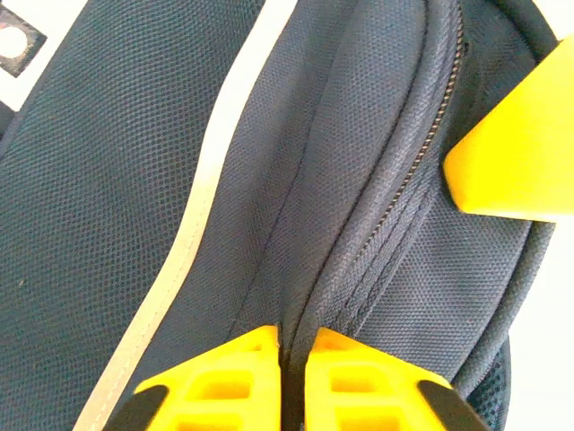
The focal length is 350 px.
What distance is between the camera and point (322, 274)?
7.9cm

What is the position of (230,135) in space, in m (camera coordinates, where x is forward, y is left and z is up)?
(0.125, 0.020, 0.028)

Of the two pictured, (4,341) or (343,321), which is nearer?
(343,321)

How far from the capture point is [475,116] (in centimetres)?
9.7

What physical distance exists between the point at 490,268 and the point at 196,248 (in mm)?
96

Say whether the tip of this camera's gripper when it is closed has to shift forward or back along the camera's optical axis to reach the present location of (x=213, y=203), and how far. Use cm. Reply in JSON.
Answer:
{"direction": "forward", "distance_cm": 3.4}

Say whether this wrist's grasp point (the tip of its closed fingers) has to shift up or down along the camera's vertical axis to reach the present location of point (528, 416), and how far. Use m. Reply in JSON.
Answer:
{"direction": "down", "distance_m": 0.111}

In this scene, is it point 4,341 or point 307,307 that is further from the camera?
point 4,341

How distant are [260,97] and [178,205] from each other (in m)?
0.05

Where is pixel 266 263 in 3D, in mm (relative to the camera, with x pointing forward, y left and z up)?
(112, 7, -15)

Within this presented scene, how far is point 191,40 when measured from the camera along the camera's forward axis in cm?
13.5

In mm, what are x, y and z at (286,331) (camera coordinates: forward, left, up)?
(80, 0, -27)

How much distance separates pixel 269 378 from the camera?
0.07 metres

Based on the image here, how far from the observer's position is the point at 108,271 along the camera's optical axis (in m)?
0.14

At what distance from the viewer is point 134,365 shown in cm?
13.4

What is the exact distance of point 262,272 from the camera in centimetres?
11.3

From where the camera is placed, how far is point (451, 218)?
0.327 ft

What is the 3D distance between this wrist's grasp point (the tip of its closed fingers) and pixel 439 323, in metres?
0.04

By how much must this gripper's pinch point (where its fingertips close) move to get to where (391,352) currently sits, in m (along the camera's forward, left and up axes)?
(0.007, -0.028, -0.004)

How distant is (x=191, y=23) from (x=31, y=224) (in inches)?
4.10

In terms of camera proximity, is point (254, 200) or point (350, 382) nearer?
point (350, 382)

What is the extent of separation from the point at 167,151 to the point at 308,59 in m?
0.06

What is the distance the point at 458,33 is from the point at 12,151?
0.17 meters

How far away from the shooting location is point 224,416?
58 millimetres

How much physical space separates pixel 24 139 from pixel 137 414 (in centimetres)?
14.7
